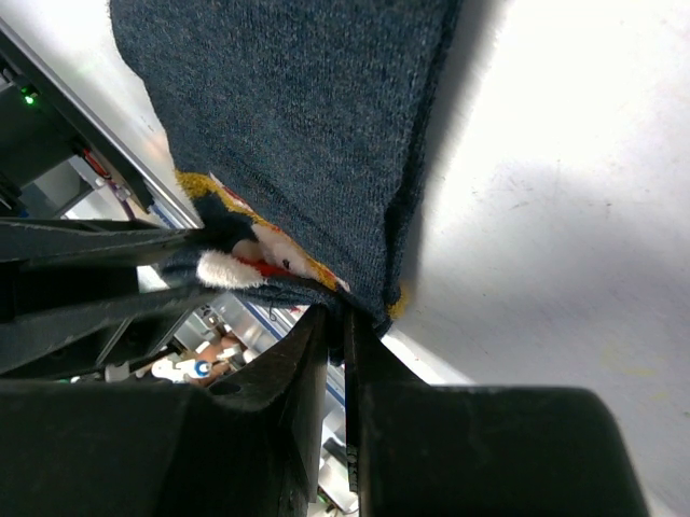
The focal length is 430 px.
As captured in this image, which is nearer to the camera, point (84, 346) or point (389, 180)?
point (389, 180)

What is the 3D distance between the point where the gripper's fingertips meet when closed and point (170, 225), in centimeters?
25.7

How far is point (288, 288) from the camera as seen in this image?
129mm

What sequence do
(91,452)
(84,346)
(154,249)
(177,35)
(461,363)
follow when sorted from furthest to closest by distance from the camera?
(84,346)
(154,249)
(461,363)
(177,35)
(91,452)

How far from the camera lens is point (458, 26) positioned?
50mm

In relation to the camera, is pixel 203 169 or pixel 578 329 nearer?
pixel 578 329

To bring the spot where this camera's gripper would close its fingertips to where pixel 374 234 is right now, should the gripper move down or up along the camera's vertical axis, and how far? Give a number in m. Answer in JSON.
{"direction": "up", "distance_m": 0.023}

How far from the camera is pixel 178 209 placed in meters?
0.297

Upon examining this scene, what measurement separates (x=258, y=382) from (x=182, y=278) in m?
0.093

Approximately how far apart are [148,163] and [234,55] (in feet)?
0.704

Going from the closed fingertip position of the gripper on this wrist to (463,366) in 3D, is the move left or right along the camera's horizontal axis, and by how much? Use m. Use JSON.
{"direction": "right", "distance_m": 0.038}

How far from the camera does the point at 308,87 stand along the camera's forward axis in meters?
0.067

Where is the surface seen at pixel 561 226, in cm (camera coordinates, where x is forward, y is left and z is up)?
(6.0, -3.0, 0.4)

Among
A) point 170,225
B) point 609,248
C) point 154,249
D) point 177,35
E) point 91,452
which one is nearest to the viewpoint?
point 91,452

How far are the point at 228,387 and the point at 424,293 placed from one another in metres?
0.055

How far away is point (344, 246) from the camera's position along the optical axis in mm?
96

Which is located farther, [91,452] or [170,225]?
[170,225]

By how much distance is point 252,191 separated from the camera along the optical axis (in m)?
0.109

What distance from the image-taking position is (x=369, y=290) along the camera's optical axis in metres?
0.106

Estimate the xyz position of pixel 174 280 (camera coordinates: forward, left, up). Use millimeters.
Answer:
(156, 66, -9)

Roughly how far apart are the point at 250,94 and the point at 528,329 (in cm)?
7.1

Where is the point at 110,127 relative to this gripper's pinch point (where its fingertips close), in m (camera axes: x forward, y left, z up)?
(0.113, 0.147, 0.099)

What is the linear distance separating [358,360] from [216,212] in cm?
8.3

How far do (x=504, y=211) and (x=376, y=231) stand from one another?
25mm

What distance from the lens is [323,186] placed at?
0.084m

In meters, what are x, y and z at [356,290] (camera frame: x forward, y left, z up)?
(0.111, -0.001, -0.009)

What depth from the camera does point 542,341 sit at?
85 millimetres
